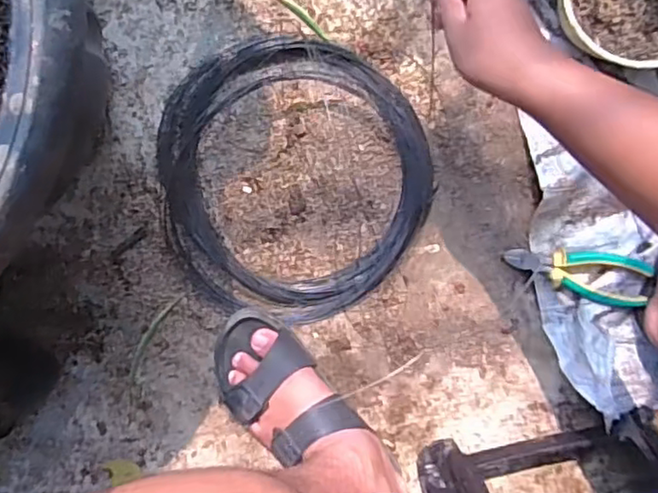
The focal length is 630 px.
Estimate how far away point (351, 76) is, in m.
0.71
